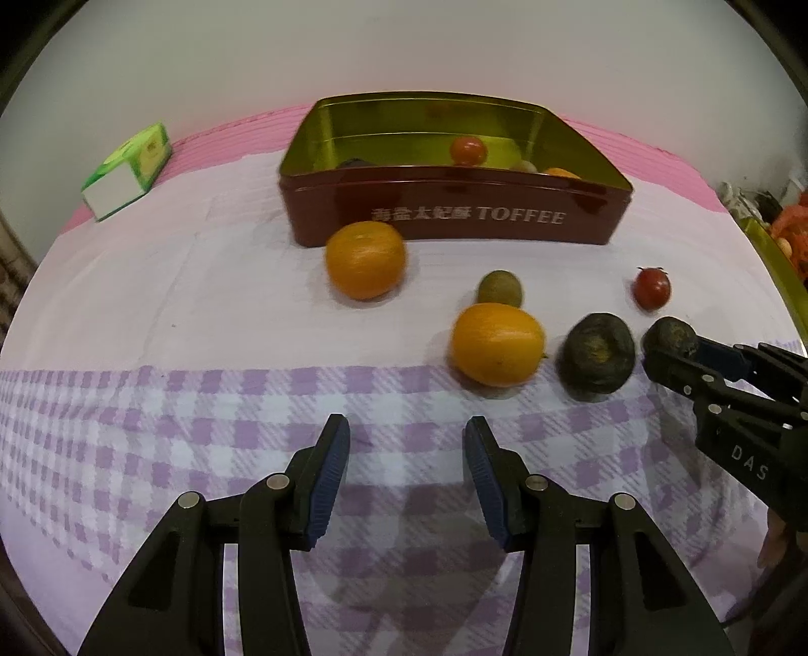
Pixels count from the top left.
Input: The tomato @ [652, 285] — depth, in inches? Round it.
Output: 6 in.
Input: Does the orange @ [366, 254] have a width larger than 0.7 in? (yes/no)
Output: Yes.
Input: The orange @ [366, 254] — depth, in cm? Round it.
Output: 14 cm.
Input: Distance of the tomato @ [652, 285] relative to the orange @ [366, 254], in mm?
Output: 171 mm.
